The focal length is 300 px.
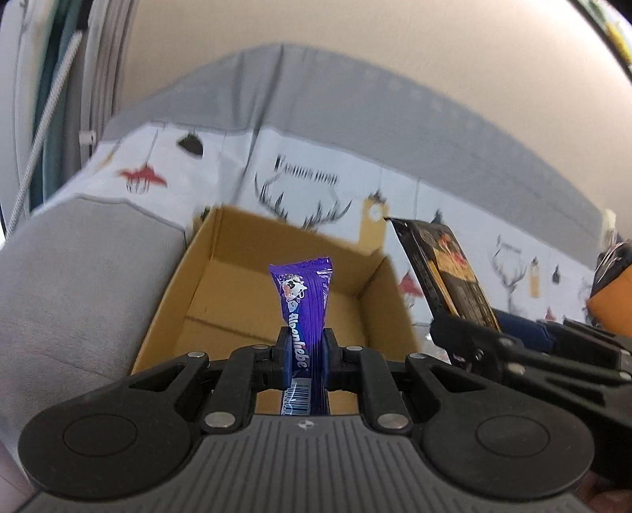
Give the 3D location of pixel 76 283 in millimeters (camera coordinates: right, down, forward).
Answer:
(-206, 18, 201)

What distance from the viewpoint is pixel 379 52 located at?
62.6 cm

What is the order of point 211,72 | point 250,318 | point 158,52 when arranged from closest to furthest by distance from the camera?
point 250,318
point 211,72
point 158,52

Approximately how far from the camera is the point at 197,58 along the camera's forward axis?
0.634 m

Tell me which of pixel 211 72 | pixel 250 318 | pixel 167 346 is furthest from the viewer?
pixel 211 72

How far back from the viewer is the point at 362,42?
613 mm

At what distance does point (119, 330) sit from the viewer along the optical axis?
21.1 centimetres

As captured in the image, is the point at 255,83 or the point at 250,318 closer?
the point at 250,318

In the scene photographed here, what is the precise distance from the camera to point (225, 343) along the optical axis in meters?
0.355

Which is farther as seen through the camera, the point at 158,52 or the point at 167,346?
the point at 158,52

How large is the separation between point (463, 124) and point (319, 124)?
1.282 ft

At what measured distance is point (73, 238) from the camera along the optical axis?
22.5 cm

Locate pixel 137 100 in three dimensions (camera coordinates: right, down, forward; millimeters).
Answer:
(-528, -503, 690)

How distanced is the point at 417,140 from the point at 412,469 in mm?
688

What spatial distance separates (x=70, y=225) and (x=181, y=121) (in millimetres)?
374

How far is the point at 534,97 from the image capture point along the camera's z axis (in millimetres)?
635

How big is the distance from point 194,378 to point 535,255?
39.36 inches

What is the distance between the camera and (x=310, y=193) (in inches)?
21.26

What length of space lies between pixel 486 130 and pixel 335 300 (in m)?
0.628

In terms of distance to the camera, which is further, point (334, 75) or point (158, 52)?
point (158, 52)

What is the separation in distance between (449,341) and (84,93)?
796mm

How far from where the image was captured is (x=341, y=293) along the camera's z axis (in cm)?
50.5

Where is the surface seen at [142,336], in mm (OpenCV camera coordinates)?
(-150, 66, 229)
